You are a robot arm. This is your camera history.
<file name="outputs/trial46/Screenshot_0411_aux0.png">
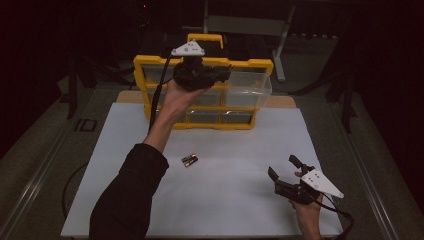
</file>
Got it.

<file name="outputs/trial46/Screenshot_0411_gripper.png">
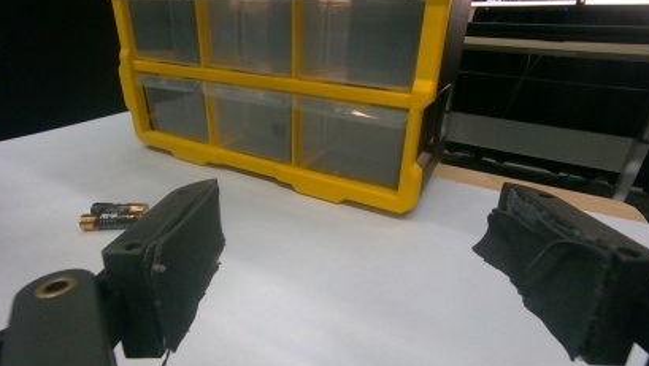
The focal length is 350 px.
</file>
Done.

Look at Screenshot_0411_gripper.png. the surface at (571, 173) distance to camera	171.1 cm.
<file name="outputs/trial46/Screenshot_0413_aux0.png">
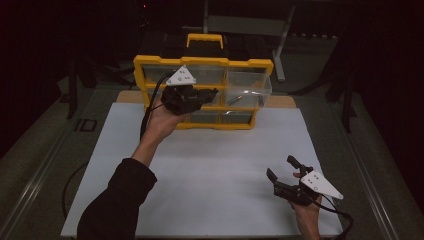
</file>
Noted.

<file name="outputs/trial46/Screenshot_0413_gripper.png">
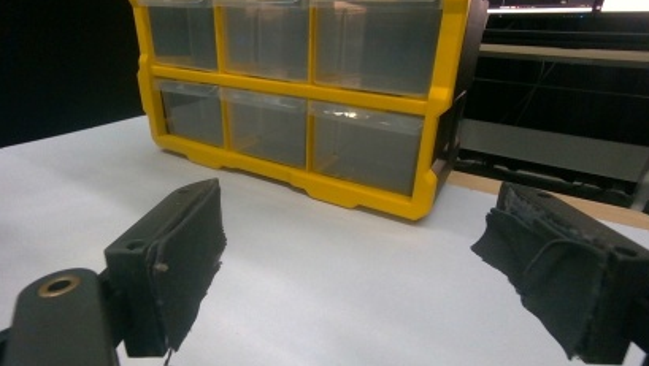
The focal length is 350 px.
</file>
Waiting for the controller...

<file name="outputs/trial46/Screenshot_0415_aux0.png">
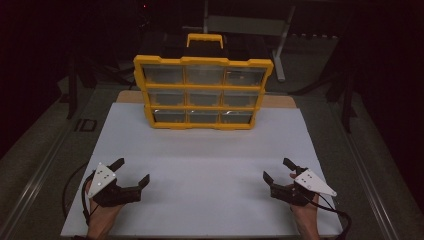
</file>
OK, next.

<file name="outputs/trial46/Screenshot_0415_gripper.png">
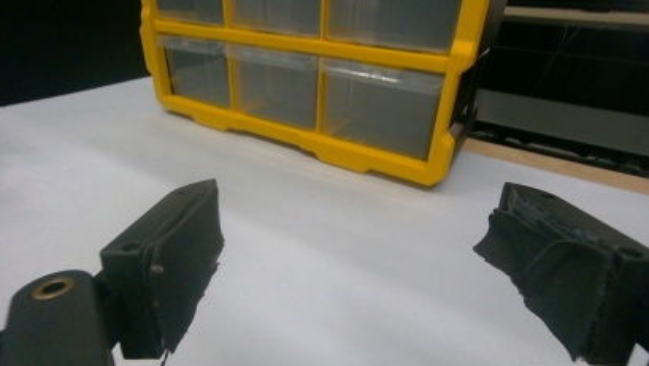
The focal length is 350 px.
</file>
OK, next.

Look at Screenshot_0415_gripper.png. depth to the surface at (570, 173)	38.7 cm.
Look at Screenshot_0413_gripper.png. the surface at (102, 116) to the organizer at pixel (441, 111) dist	109.3 cm.
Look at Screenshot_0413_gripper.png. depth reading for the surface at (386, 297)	25.0 cm.
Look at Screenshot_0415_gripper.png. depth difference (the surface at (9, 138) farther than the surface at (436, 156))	8.7 cm.
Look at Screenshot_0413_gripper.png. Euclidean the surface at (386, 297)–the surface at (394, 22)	22.0 cm.
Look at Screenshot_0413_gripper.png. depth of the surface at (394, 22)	28.6 cm.
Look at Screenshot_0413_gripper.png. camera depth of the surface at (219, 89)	39.8 cm.
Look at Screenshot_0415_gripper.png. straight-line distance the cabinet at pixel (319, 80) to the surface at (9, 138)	36.5 cm.
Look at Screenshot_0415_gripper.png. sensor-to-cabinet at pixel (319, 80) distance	33.6 cm.
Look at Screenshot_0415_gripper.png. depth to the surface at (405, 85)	29.1 cm.
